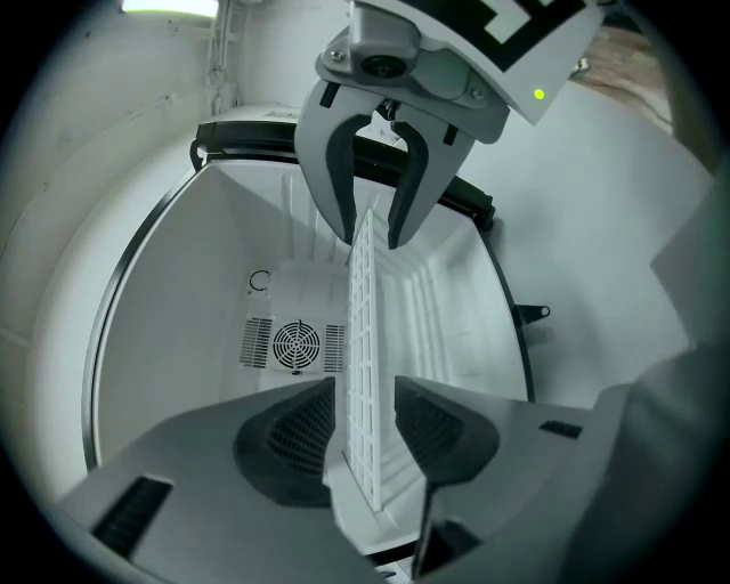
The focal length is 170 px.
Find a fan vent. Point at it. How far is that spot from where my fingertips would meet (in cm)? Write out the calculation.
Where the fingertips would meet: at (377, 371), depth ≈ 11.0 cm
Fan vent: at (298, 343), depth ≈ 30.7 cm
Ahead = object depth - fingertip depth = 30.7 - 11.0 = 19.7 cm
Right of the fingertips ≈ -13.6 cm
Down from the fingertips ≈ 4.4 cm
Distance = √(ahead² + right² + down²) = √(19.7² + (-13.6)² + 4.4²) = 24.3 cm
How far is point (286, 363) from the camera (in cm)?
28.5
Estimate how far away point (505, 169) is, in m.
0.268
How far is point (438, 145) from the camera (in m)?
0.064
